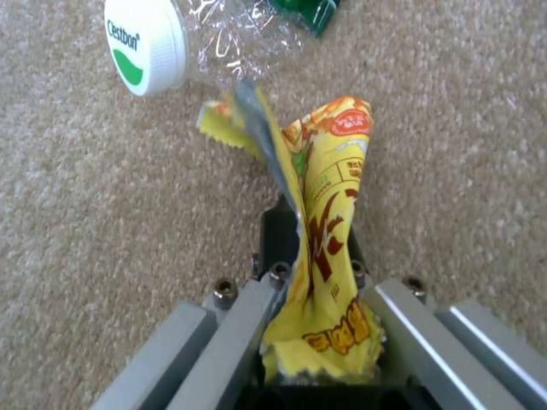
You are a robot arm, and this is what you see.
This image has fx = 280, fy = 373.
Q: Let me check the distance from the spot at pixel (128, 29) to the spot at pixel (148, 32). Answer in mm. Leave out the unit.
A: 13
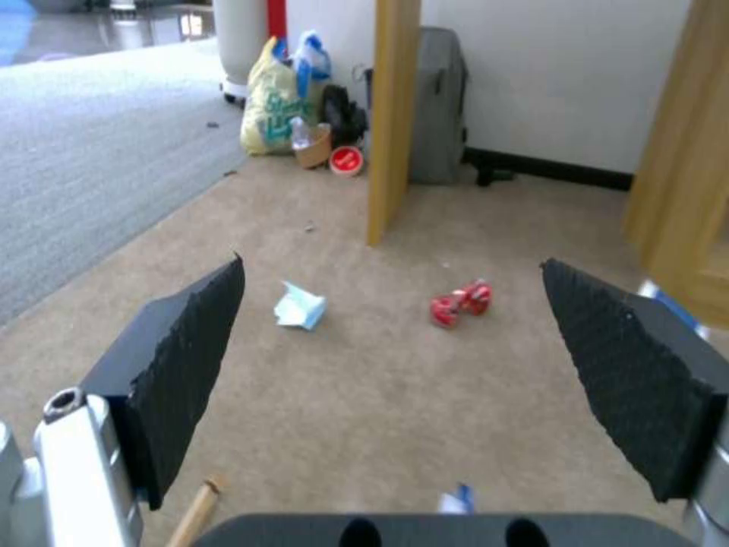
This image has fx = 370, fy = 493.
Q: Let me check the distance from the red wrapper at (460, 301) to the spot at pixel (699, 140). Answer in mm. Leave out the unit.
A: 575
